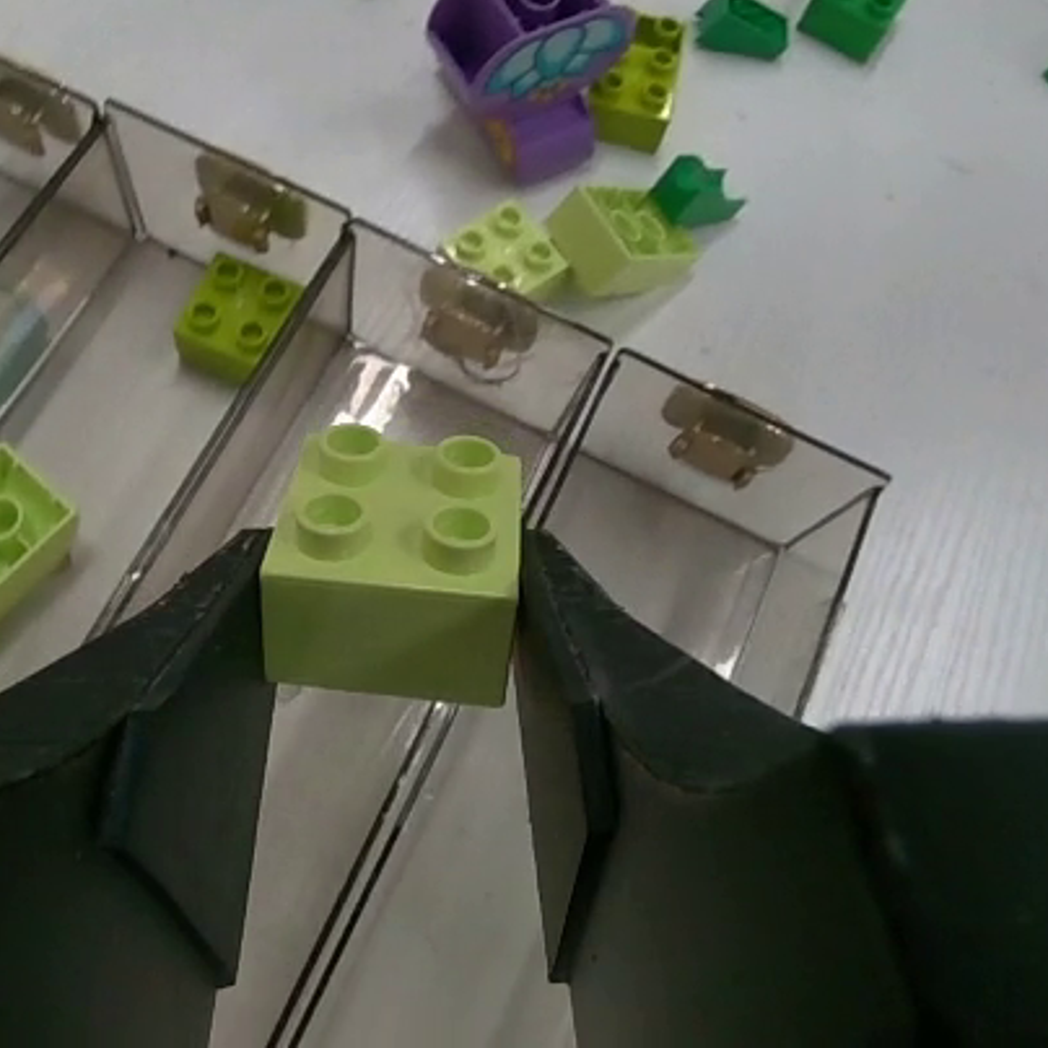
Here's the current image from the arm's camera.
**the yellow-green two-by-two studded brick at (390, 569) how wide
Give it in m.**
roughly 0.031 m

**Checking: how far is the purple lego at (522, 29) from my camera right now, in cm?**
roughly 32.5 cm

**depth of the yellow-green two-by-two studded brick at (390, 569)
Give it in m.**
roughly 0.123 m

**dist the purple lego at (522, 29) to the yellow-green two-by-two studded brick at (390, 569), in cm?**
roughly 25.2 cm

